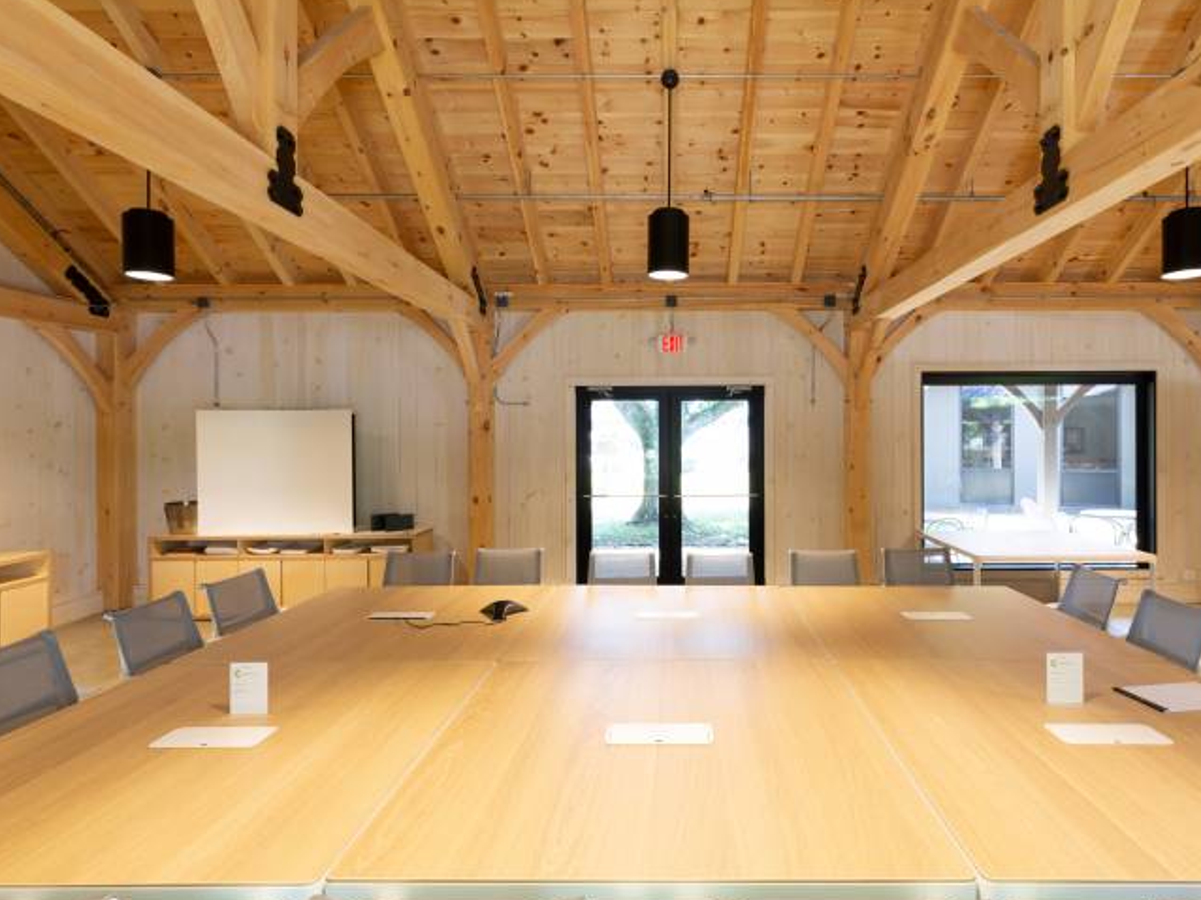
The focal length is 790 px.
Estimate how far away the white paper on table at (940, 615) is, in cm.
383.0
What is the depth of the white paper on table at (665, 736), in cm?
228.1
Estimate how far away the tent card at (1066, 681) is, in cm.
255.1
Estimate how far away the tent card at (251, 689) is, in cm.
251.2
